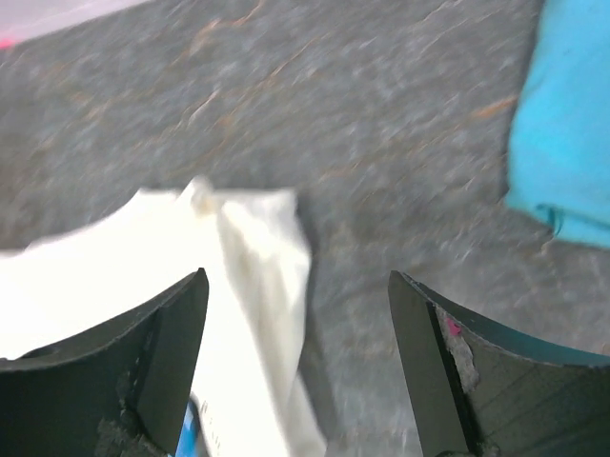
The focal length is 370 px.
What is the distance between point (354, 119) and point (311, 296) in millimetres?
131

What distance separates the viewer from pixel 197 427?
21.5 cm

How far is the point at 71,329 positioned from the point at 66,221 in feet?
0.386

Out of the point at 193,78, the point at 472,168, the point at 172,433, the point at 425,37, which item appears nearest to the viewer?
the point at 172,433

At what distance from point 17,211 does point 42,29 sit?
0.191 m

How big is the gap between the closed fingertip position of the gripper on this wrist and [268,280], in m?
0.093

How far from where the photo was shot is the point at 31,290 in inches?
11.00

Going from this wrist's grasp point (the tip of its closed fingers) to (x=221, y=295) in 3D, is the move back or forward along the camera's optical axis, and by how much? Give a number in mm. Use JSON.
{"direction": "forward", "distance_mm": 69}

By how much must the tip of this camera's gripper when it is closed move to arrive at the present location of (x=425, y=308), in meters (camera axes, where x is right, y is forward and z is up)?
(0.037, -0.042, -0.002)

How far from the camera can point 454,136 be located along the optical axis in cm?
24.7

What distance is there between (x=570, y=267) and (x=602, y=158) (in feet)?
0.208

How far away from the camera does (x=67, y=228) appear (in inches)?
13.13

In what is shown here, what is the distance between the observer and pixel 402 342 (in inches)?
5.17

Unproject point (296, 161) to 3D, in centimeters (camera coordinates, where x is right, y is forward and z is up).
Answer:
(-0.5, 27.7, 5.1)

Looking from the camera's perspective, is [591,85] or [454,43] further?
[454,43]

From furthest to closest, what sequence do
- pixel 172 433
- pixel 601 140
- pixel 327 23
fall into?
pixel 327 23 > pixel 601 140 > pixel 172 433

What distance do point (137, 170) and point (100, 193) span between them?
0.139ft

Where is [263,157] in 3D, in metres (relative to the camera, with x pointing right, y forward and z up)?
(-0.030, 0.286, 0.055)

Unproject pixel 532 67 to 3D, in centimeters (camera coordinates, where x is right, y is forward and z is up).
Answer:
(13.9, 22.4, 9.9)

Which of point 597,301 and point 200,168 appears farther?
point 200,168

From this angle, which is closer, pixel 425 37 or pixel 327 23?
pixel 425 37

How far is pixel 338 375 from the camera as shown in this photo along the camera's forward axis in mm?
247

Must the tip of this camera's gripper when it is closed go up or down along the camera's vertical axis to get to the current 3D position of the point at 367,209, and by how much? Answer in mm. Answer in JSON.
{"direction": "up", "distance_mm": 34}

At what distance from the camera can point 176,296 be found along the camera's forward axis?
11.5 cm

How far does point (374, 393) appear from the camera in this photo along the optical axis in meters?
0.239

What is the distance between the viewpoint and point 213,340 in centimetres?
21.6

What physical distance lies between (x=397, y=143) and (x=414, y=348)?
0.567 feet
